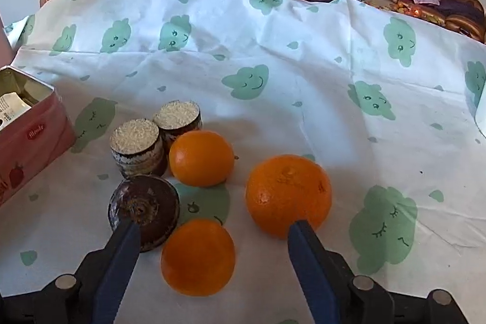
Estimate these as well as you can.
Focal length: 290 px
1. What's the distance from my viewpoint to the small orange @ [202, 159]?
about 16.8 cm
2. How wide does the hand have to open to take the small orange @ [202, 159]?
about 3.9 cm
